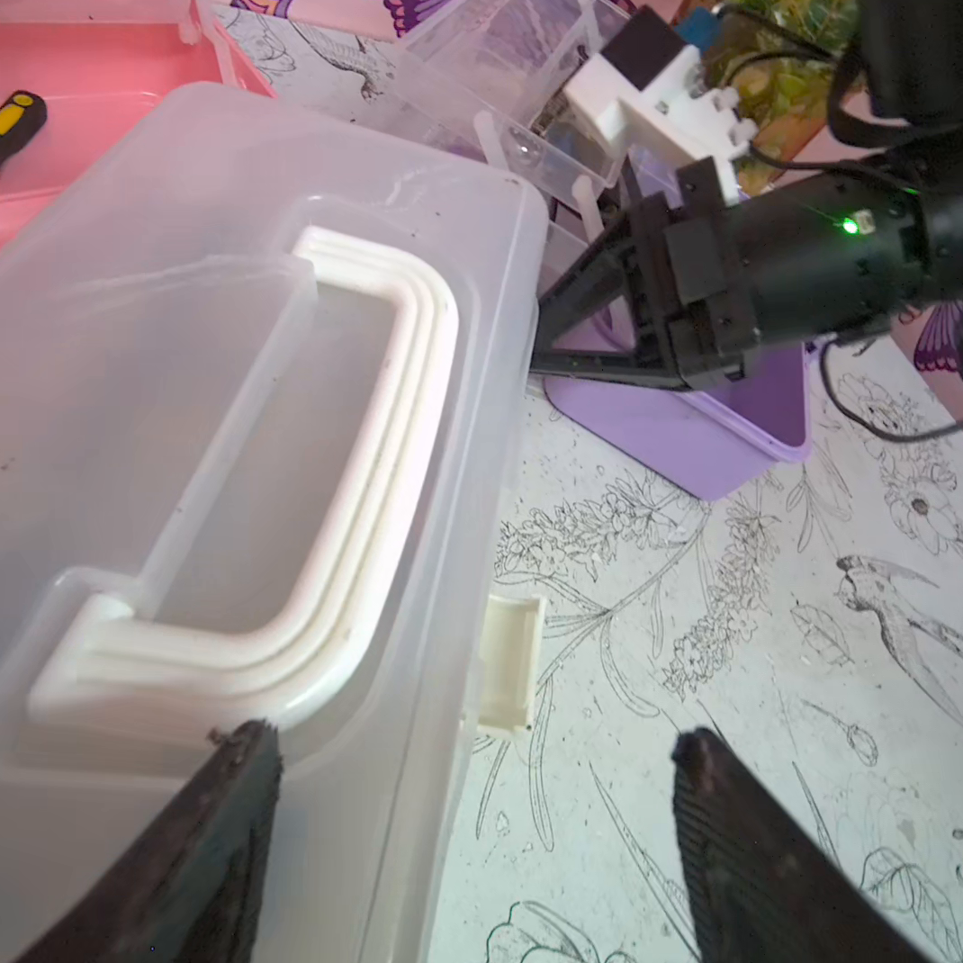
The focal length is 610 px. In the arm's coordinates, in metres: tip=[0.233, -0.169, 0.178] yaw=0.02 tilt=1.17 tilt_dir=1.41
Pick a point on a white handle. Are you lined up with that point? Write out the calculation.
White handle: at (355, 485)
Where the gripper would land if it went straight down: (290, 848)
Offset right in the picture: about -0.024 m, after correcting for the viewing angle (in raw pixels, the point is right of the landing spot)
Offset up in the picture: about 0.044 m
Picture right, in the arm's axes = (cos(yaw), sin(yaw)) = (cos(0.02), sin(0.02)) = (1.000, 0.020)
Picture up, in the arm's axes = (-sin(yaw), cos(yaw)) = (-0.020, 1.000)
Move = offset right * picture right + offset up * picture up = -0.024 * (1.000, 0.020) + 0.044 * (-0.020, 1.000) = (-0.025, 0.044) m
Target = tip + move = (0.233, -0.169) + (-0.025, 0.044) = (0.208, -0.125) m
Length of the move = sqrt((-0.025)^2 + 0.044^2) = 0.051 m
Lined up (within 0.02 m)? 0.051 >= 0.02, so no
